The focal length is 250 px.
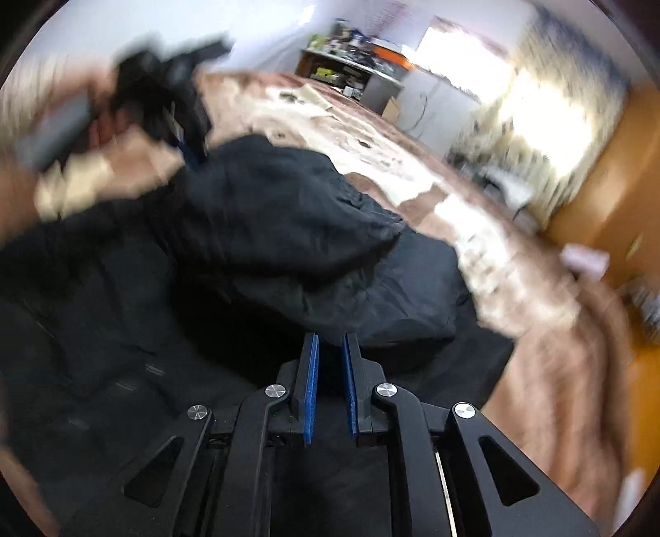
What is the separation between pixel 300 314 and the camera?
17.1cm

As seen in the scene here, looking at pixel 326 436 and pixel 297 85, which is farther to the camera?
pixel 297 85

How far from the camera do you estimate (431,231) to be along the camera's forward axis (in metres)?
0.490

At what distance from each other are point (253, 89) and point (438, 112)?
140.3cm

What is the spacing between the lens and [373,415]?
0.222 ft

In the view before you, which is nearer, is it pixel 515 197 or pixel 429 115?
pixel 515 197

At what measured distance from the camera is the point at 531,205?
109.3 centimetres

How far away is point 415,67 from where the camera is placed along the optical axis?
132.8cm

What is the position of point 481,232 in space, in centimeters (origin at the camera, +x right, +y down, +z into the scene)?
(43.7, -12.6, 61.5)

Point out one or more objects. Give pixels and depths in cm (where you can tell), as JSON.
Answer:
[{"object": "bright window", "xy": [535, 103]}, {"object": "jacket", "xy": [267, 231]}, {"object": "blanket", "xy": [557, 350]}, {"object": "cluttered shelf", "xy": [350, 62], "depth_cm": 123.6}]

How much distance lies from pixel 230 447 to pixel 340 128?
0.859 m

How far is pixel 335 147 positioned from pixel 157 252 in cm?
52.1

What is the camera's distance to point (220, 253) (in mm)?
181

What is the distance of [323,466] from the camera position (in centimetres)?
15.6

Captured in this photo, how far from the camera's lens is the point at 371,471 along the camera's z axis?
0.533ft

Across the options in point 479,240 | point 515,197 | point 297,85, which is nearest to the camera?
point 479,240

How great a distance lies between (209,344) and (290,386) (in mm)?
140

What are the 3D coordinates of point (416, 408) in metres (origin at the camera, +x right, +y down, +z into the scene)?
(0.026, 0.039, 0.064)
